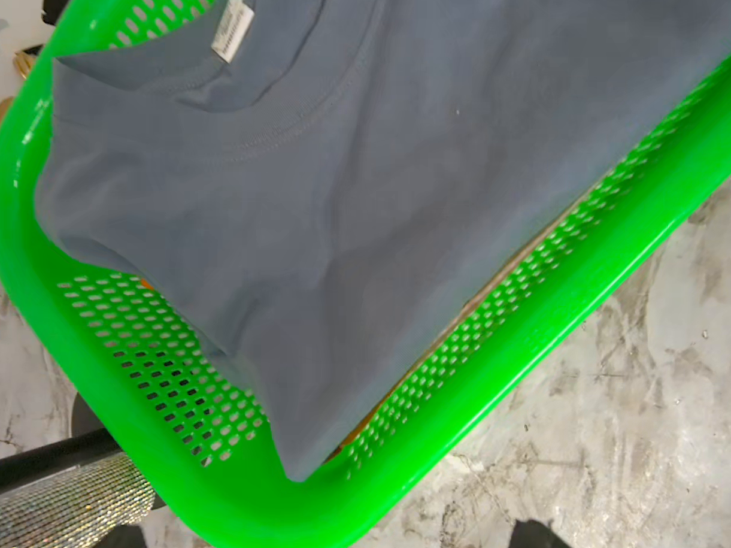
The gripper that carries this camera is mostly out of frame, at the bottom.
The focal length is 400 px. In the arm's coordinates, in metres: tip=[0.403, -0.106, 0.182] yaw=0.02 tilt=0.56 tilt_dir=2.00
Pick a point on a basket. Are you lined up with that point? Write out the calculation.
Basket: pixel (188, 424)
Spot straight below the gripper: (377, 443)
Gap right in the picture: about -0.102 m
Gap up in the picture: about 0.000 m
Picture right, in the arm's axes = (cos(yaw), sin(yaw)) = (cos(0.02), sin(0.02)) = (1.000, 0.020)
Picture up, in the arm's axes = (-sin(yaw), cos(yaw)) = (-0.020, 1.000)
Move = gap right * picture right + gap up * picture up = -0.102 * (1.000, 0.020) + 0.000 * (-0.020, 1.000) = (-0.102, -0.002) m
New position = tip + move = (0.403, -0.106) + (-0.102, -0.002) = (0.301, -0.108) m
Distance to move = sqrt((-0.102)^2 + (-0.002)^2) = 0.102 m
Lined up (within 0.02 m)? 0.102 >= 0.02, so no
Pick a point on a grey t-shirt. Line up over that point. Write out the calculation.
Grey t-shirt: pixel (319, 212)
Spot straight below the gripper: (377, 443)
Gap right in the picture: about -0.031 m
Gap up in the picture: about 0.103 m
Picture right, in the arm's axes = (cos(yaw), sin(yaw)) = (cos(0.02), sin(0.02)) = (1.000, 0.020)
Picture up, in the arm's axes = (-sin(yaw), cos(yaw)) = (-0.020, 1.000)
Move = gap right * picture right + gap up * picture up = -0.031 * (1.000, 0.020) + 0.103 * (-0.020, 1.000) = (-0.033, 0.102) m
New position = tip + move = (0.403, -0.106) + (-0.033, 0.102) = (0.370, -0.004) m
Distance to move = sqrt((-0.033)^2 + 0.102^2) = 0.107 m
Lined up already (within 0.02 m)? 0.107 >= 0.02, so no
